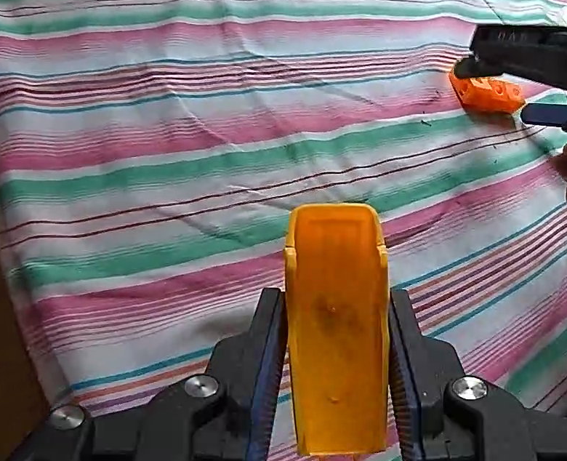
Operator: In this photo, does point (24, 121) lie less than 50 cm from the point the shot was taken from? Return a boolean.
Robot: true
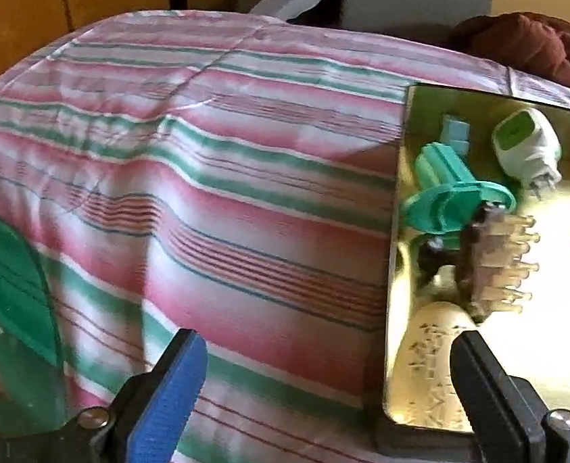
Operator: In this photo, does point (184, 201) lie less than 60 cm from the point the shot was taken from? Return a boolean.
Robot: true
